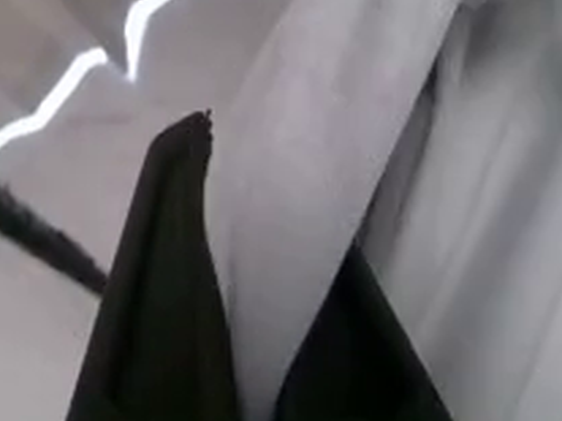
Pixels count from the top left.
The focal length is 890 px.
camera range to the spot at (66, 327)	1.349 m
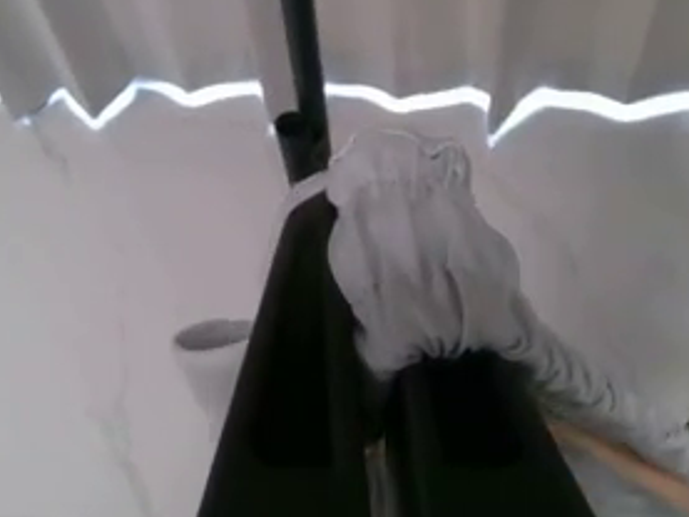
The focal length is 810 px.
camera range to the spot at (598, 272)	1.352 m
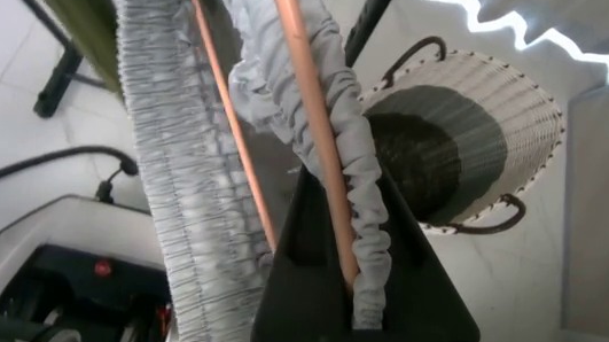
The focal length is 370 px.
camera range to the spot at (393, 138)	1.108 m
